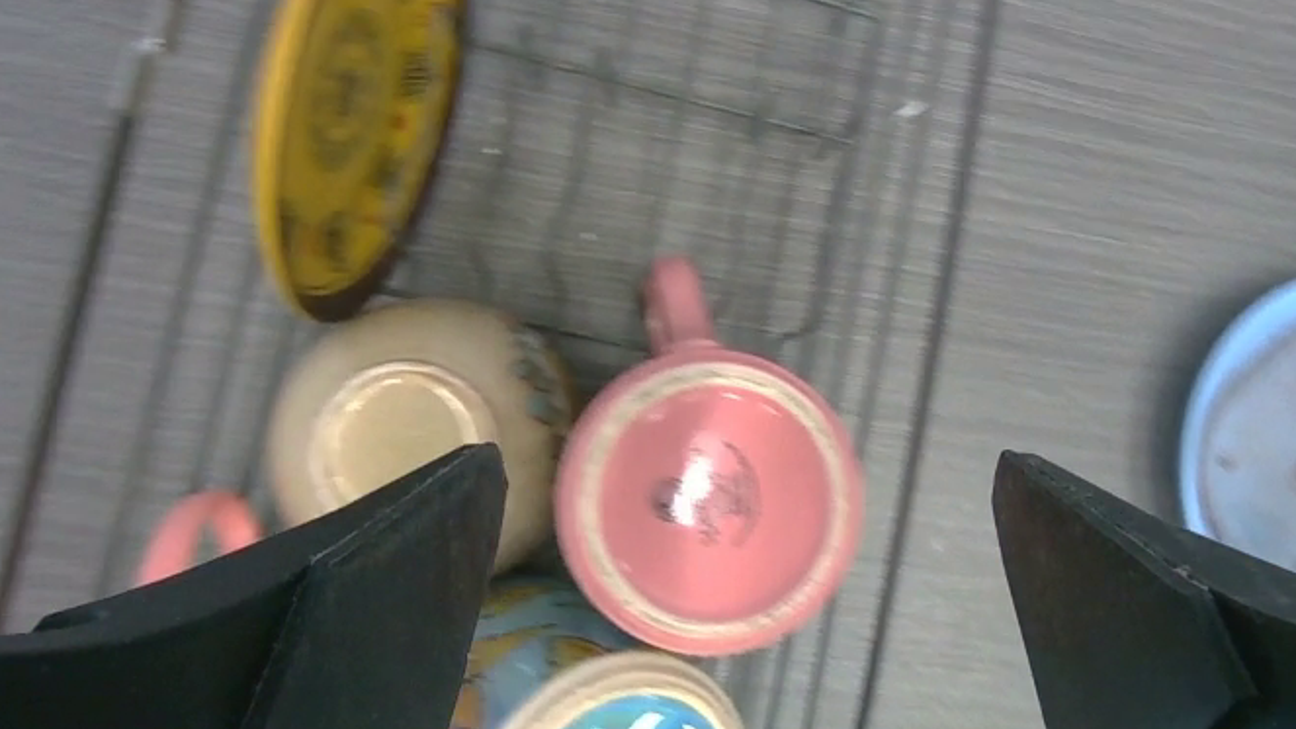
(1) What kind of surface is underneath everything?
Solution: A grey, streaky wood-look surface
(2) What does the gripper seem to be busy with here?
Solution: It seems to be handling dishes in a wire rack.
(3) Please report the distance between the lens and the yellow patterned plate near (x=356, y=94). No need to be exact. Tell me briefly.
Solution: 28cm from the camera.
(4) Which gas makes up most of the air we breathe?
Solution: Nitrogen
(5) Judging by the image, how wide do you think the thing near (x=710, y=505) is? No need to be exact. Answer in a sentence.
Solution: That'd be about 9cm.
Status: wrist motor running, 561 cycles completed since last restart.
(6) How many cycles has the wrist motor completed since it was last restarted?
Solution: The wrist motor has completed 561 cycles since its last restart.
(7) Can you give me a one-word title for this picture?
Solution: Dishes
